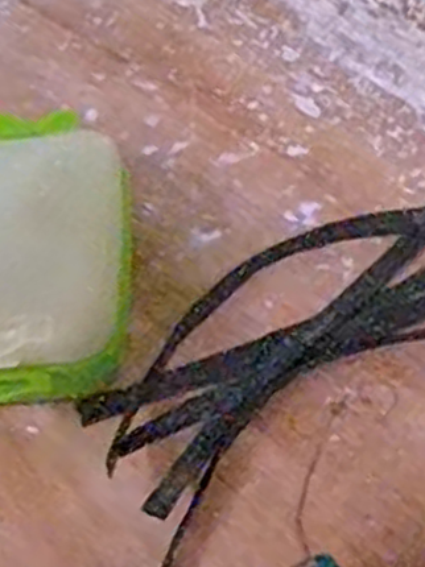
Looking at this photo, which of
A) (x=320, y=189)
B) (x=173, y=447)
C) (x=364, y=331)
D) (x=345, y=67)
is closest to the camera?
(x=173, y=447)

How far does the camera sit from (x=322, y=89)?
0.685 metres

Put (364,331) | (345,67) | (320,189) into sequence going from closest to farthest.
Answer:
1. (364,331)
2. (320,189)
3. (345,67)

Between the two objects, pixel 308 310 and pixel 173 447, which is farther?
pixel 308 310

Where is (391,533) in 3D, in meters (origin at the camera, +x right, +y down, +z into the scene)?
(0.090, 0.125, 0.470)

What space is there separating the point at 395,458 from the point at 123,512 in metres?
0.143

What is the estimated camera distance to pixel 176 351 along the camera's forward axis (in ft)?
1.770

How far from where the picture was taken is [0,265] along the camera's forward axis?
510mm

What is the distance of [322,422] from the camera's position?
509 mm

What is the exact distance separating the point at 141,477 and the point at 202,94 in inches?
12.43

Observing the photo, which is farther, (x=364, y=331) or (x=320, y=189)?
(x=320, y=189)

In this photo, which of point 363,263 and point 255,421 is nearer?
point 255,421

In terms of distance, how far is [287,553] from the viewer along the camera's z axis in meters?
0.464

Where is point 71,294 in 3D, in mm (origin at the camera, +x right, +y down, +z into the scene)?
(-71, 6, 496)

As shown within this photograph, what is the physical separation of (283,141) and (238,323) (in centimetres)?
16.0

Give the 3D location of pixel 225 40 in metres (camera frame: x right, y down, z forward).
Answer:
(0.010, -0.188, 0.731)

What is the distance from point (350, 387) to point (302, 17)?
348 mm

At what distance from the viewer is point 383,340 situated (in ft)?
1.780

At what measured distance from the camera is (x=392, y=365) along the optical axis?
0.533 m

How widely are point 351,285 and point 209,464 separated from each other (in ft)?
0.489

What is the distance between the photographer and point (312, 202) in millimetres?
614

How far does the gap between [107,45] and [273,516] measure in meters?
0.405

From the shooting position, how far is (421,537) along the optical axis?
46.7 cm
